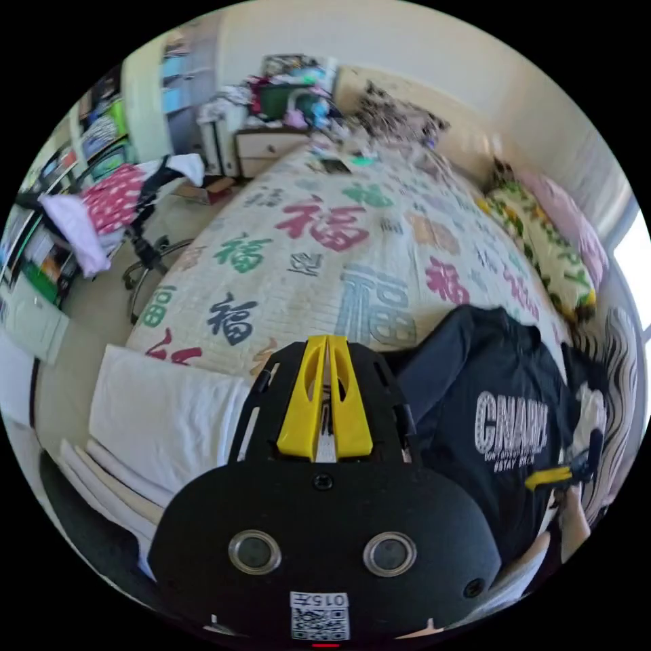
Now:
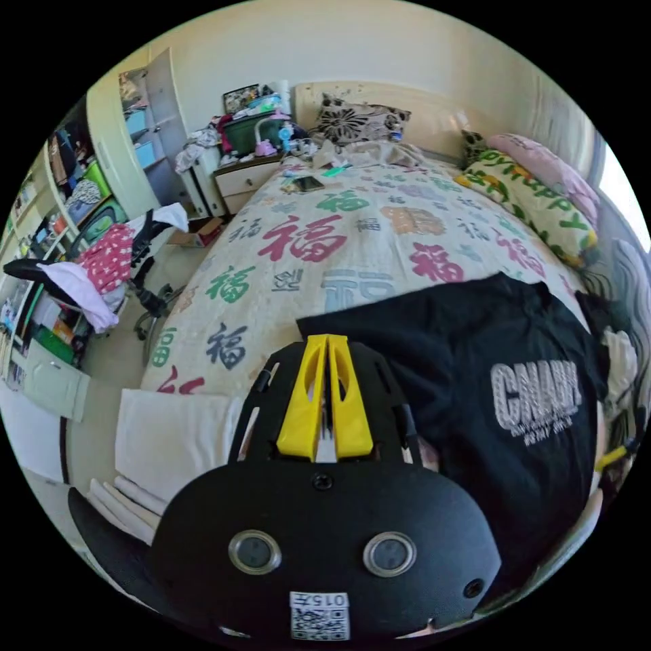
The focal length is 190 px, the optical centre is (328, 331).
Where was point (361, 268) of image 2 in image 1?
[380, 269]
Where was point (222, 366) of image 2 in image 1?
[224, 340]
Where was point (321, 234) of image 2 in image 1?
[343, 222]
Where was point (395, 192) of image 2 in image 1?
[419, 199]
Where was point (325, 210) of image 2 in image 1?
[350, 199]
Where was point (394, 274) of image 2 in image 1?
[409, 283]
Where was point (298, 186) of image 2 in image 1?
[325, 166]
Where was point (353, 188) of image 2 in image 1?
[380, 183]
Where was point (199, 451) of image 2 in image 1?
[192, 432]
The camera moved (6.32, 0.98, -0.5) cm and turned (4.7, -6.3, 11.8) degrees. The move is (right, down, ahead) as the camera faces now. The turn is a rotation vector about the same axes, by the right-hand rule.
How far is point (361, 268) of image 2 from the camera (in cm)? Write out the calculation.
Match in image 1: (380, 269)
Lens distortion: small
Corrected for the turn = (380, 269) rotated by (-4.7, 6.3, -11.8) degrees = (389, 273)
Disparity in x = 389 - 361 = 28 px
Pixels from centre = 389 - 328 = 61 px
Depth = (focal length · move right - pixels from centre · move ahead) / disparity = (190 · 6.32 - 61 · (-0.5)) / 28 = (1200.8 - (-30.5)) / 28 = 1231.3 / 28 = 44.0 cm
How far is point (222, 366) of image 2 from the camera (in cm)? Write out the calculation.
Match in image 1: (224, 340)
Lens distortion: too large to triangulate
Estimated depth ≈ 33.5 cm
